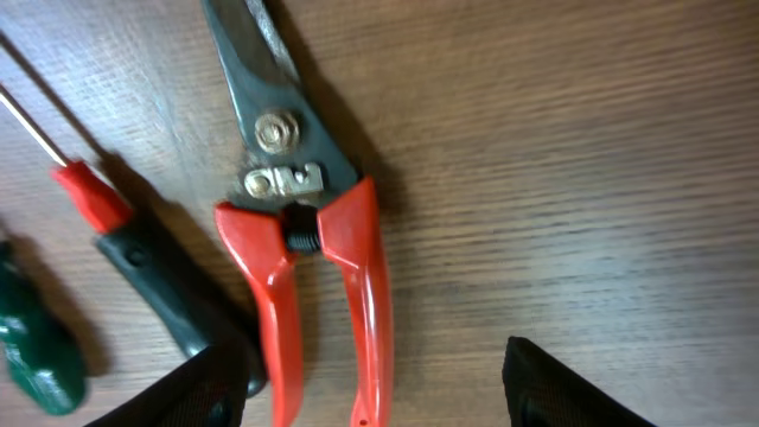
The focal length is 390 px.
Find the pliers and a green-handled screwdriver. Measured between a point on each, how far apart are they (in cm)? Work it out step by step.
Pliers: pixel (297, 173), depth ≈ 11.2 cm
Green-handled screwdriver: pixel (43, 355), depth ≈ 14.3 cm
Gap in the image plane ≈ 12.0 cm
Depth gap = 14.3 − 11.2 = 3.1 cm
Total distance = √(gap in the image plane² + depth gap²) = √(12.0² + 3.1²) = 12.4 cm
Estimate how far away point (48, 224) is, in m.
0.137
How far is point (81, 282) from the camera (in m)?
0.146
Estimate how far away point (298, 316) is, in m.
0.135
